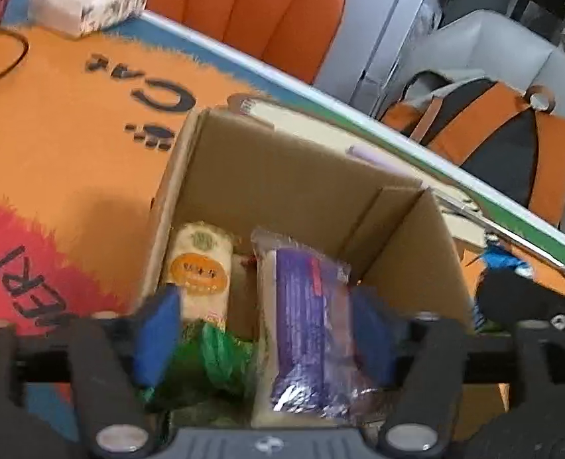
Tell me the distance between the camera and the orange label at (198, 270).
10.6 inches.

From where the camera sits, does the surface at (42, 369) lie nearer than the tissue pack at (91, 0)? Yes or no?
Yes.

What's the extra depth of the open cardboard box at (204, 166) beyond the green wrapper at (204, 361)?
3.0 inches.

